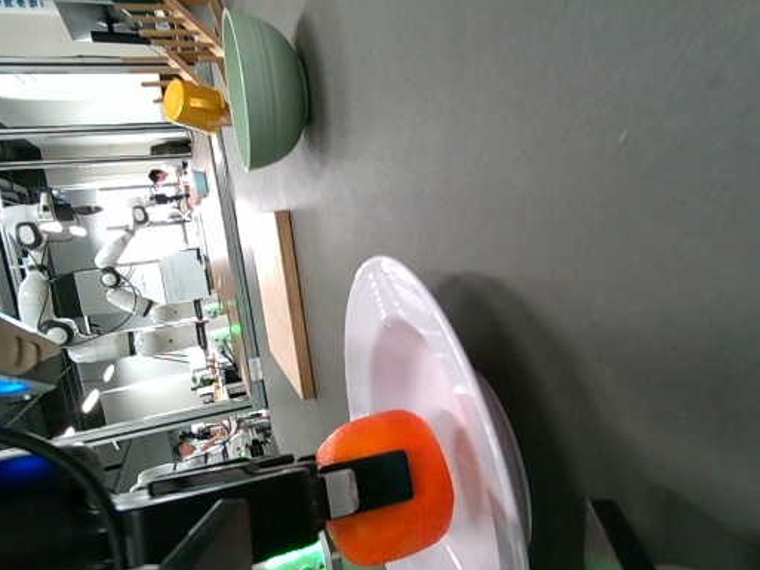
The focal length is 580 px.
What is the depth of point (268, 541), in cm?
21.8
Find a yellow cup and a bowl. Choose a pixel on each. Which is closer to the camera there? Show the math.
Yellow cup: pixel (194, 107), depth ~ 88.2 cm
Bowl: pixel (264, 70), depth ~ 44.7 cm
Depths: 44.7 < 88.2
Closer to the camera: bowl
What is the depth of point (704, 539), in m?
0.16
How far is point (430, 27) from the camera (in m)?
0.26
